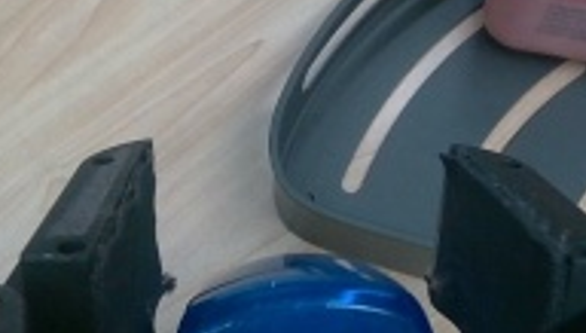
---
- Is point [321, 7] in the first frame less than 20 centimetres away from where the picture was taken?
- No
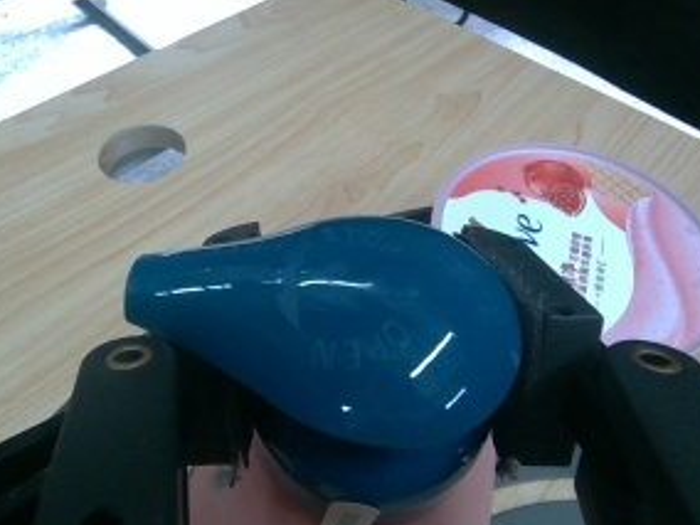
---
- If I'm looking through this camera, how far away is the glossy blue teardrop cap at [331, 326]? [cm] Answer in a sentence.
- Looking through the camera, the glossy blue teardrop cap at [331, 326] is about 6.9 centimetres away.
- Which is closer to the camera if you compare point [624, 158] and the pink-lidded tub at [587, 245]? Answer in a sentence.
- Between point [624, 158] and the pink-lidded tub at [587, 245], the lens is nearest to the pink-lidded tub at [587, 245].
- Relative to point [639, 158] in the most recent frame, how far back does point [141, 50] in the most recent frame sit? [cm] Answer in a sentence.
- Point [141, 50] in the most recent frame is farther from the camera than point [639, 158] in the most recent frame by 105.7 centimetres.
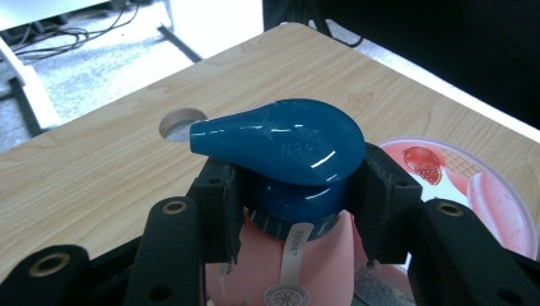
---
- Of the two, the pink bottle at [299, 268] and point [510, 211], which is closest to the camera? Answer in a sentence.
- In the comparison between the pink bottle at [299, 268] and point [510, 211], the closer to the camera is the pink bottle at [299, 268].
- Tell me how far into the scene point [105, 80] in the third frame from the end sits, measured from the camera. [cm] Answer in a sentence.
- The distance between the lens and point [105, 80] in the third frame from the end is 27.5 centimetres.
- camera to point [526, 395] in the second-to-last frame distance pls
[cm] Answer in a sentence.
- In camera coordinates, point [526, 395] in the second-to-last frame has a depth of 7.8 centimetres.
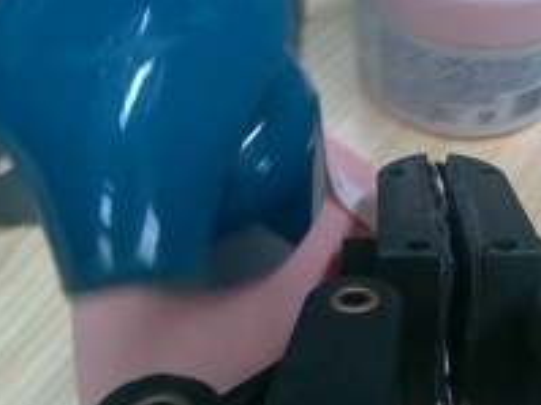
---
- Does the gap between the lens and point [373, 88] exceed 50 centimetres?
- No
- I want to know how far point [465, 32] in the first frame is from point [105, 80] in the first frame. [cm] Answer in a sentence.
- The 3D distance between point [465, 32] in the first frame and point [105, 80] in the first frame comes to 15.0 centimetres.
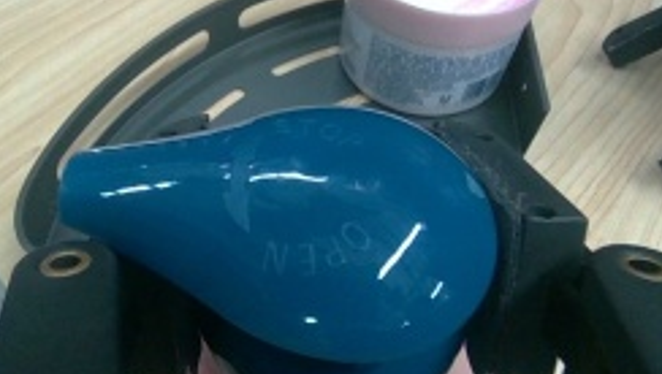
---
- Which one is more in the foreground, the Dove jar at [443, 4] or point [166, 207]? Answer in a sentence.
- In the depth comparison of the Dove jar at [443, 4] and point [166, 207], the closer one is point [166, 207].
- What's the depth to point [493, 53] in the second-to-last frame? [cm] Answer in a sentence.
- Seen from the camera, point [493, 53] in the second-to-last frame lies at a depth of 18.2 centimetres.
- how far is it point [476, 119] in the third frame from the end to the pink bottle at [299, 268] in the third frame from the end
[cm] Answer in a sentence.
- The direct distance between point [476, 119] in the third frame from the end and the pink bottle at [299, 268] in the third frame from the end works out to 30.8 centimetres.
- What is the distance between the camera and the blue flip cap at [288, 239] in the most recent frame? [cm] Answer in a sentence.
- The distance from the camera to the blue flip cap at [288, 239] in the most recent frame comes out to 6.8 centimetres.
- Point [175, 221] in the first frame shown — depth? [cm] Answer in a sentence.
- Point [175, 221] in the first frame shown lies at roughly 25.3 centimetres from the camera.
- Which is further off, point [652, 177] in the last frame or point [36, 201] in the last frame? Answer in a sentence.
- Comparing point [36, 201] in the last frame and point [652, 177] in the last frame, the more distant object is point [652, 177] in the last frame.
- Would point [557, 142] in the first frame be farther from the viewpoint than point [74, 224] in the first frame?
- Yes
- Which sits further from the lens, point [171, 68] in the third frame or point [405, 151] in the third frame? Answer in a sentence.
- Of point [405, 151] in the third frame and point [171, 68] in the third frame, the one sitting further away is point [171, 68] in the third frame.
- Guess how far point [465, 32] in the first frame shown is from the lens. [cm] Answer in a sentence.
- The estimated depth of point [465, 32] in the first frame shown from the camera is 27.8 centimetres.
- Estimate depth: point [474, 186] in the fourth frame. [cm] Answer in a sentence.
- The distance between the lens and point [474, 186] in the fourth frame is 10.2 centimetres.
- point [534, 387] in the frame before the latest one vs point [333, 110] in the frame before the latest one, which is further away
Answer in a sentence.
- For point [534, 387] in the frame before the latest one versus point [333, 110] in the frame before the latest one, the deeper object is point [333, 110] in the frame before the latest one.
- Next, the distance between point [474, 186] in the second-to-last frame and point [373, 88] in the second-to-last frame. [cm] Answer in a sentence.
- A straight line from point [474, 186] in the second-to-last frame to point [373, 88] in the second-to-last frame would be 13.8 centimetres long.
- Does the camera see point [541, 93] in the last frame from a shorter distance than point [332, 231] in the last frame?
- No
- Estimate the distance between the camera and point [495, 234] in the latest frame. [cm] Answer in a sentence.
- Relative to the camera, point [495, 234] in the latest frame sits at a depth of 8.0 centimetres.
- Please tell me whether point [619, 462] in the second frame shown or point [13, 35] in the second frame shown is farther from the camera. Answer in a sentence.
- Between point [619, 462] in the second frame shown and point [13, 35] in the second frame shown, the one lying at greater depth is point [13, 35] in the second frame shown.
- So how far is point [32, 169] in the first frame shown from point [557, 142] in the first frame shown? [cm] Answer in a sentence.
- The distance separating point [32, 169] in the first frame shown and point [557, 142] in the first frame shown is roughly 20.6 centimetres.
